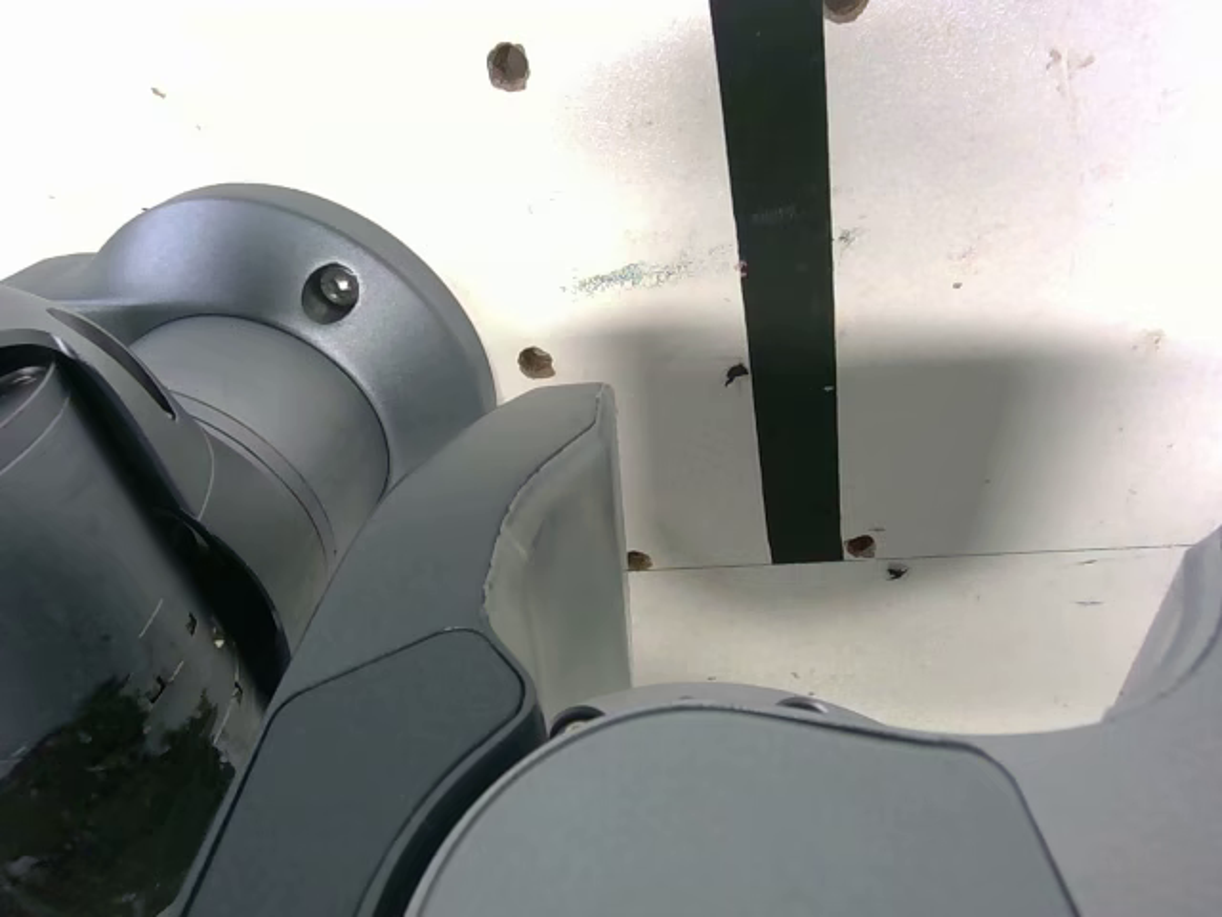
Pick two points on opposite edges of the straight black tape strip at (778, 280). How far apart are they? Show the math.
Physical size ~ 2.0 cm
Edges: (740, 282), (834, 278)
Size in the image = sqrt((834 - 740)**2 + (282 - 278)**2) = 94 px
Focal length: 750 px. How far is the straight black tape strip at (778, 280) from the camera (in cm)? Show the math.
Depth = focal length * physical size / size in the image = 750 * 2.0 / 94 = 16.0 cm
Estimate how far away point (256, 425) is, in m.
0.14
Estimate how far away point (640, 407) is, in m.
0.19
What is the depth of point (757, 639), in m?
0.24
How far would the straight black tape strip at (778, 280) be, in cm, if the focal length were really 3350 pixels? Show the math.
Depth = focal length * physical size / size in the image = 3350 * 2.0 / 94 = 71.3 cm
